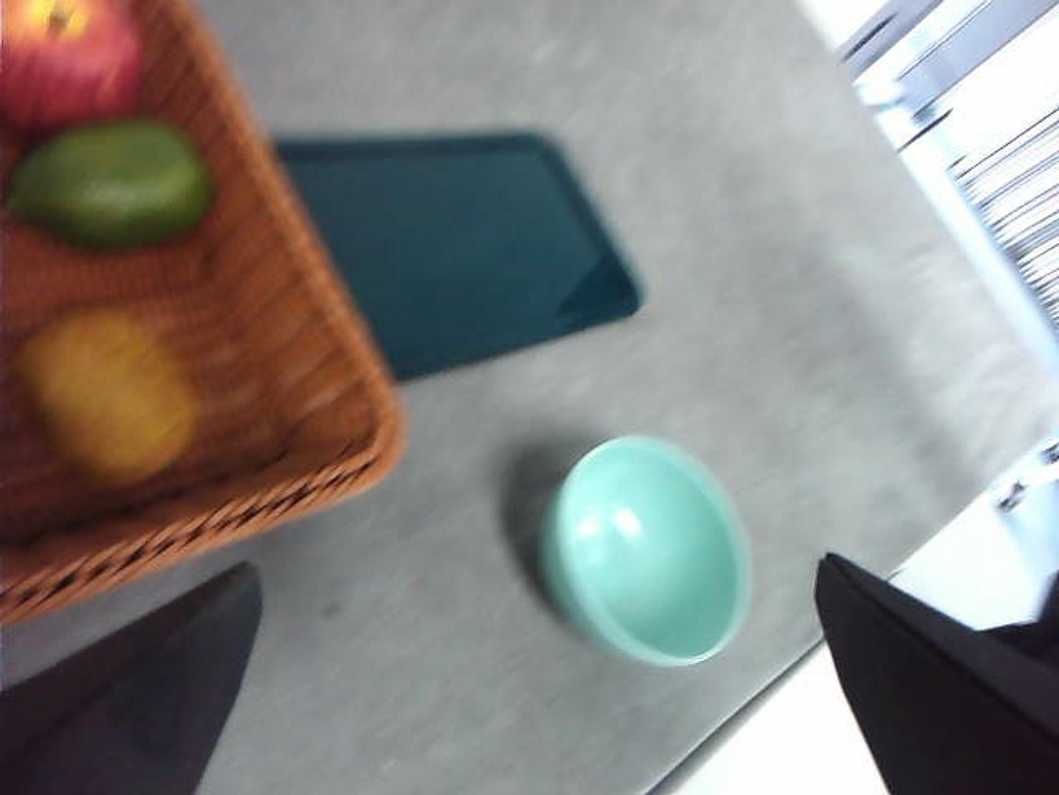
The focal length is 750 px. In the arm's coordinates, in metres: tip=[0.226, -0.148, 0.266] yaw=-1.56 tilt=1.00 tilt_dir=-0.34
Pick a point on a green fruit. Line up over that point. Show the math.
Green fruit: pixel (111, 186)
Spot straight below the gripper: (259, 753)
Error right in the picture ≈ -0.111 m
Error up in the picture ≈ 0.204 m
Picture right, in the arm's axes = (cos(yaw), sin(yaw)) = (cos(-1.56), sin(-1.56)) = (0.011, -1.000)
Picture up, in the arm's axes = (-sin(yaw), cos(yaw)) = (1.000, 0.011)
Move = error right × picture right + error up × picture up = -0.111 × (0.011, -1.000) + 0.204 × (1.000, 0.011) = (0.203, 0.113) m
Goal = tip + move = (0.226, -0.148) + (0.203, 0.113) = (0.429, -0.035) m
Distance to move = √(0.203² + 0.113²) = 0.232 m
Lined up to begin with (within 0.02 m)? 0.232 ≥ 0.02, so no
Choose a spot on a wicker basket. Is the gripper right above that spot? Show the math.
Wicker basket: pixel (300, 429)
Spot straight below the gripper: (259, 753)
Error right in the picture ≈ -0.013 m (measured in the arm's xy plane; from this camera angle, the point appears right of the landing spot)
Error up in the picture ≈ 0.134 m
Picture right, in the arm's axes = (cos(yaw), sin(yaw)) = (cos(-1.56), sin(-1.56)) = (0.011, -1.000)
Picture up, in the arm's axes = (-sin(yaw), cos(yaw)) = (1.000, 0.011)
Move = error right × picture right + error up × picture up = -0.013 × (0.011, -1.000) + 0.134 × (1.000, 0.011) = (0.134, 0.014) m
Goal = tip + move = (0.226, -0.148) + (0.134, 0.014) = (0.360, -0.134) m
Distance to move = √(0.134² + 0.014²) = 0.135 m
Lined up (within 0.02 m)? 0.135 ≥ 0.02, so no
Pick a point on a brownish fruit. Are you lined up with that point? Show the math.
Brownish fruit: pixel (108, 390)
Spot straight below the gripper: (259, 753)
Error right in the picture ≈ -0.088 m
Error up in the picture ≈ 0.113 m
Picture right, in the arm's axes = (cos(yaw), sin(yaw)) = (cos(-1.56), sin(-1.56)) = (0.011, -1.000)
Picture up, in the arm's axes = (-sin(yaw), cos(yaw)) = (1.000, 0.011)
Move = error right × picture right + error up × picture up = -0.088 × (0.011, -1.000) + 0.113 × (1.000, 0.011) = (0.112, 0.089) m
Goal = tip + move = (0.226, -0.148) + (0.112, 0.089) = (0.338, -0.059) m
Distance to move = √(0.112² + 0.089²) = 0.143 m
Lined up (within 0.02 m)? 0.143 ≥ 0.02, so no
